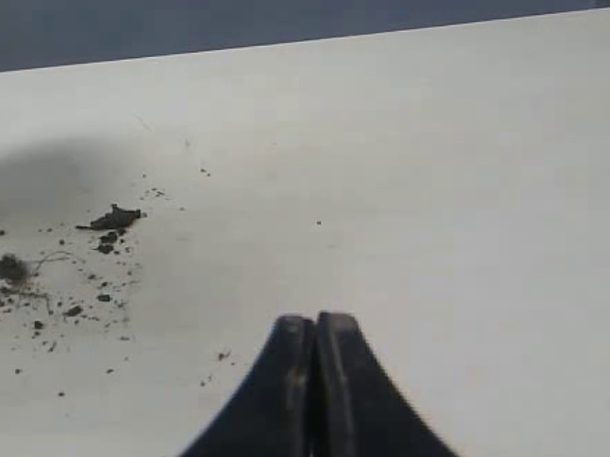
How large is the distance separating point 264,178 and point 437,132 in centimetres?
13.7

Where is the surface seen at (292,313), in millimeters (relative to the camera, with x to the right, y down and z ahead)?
(-7, 46, 381)

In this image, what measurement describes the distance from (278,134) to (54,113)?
0.20 meters

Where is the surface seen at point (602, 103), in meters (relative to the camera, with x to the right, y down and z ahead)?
(0.231, -0.097, 0.525)

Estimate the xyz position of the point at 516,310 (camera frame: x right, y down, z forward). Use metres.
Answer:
(0.113, 0.044, 0.368)

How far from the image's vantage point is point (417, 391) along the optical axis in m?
0.33

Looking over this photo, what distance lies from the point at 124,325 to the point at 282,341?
29.7 centimetres

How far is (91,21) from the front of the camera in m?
0.80

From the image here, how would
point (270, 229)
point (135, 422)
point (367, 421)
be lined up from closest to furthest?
point (367, 421)
point (135, 422)
point (270, 229)

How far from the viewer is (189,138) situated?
1.768 ft

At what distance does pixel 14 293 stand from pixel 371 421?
0.38 meters

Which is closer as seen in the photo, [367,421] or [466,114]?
[367,421]

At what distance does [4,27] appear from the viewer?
80.0 centimetres

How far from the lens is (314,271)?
40.5cm

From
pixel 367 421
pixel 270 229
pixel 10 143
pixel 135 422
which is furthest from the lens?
pixel 10 143

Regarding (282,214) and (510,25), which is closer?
(282,214)

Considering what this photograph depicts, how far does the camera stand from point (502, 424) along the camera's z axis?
0.32 m

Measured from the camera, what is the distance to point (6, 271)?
1.406 ft

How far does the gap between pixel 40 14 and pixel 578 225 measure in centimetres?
65.5

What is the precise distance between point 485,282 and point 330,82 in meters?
0.27

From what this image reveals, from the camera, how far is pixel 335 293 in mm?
389

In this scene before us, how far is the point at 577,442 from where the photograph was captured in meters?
0.31
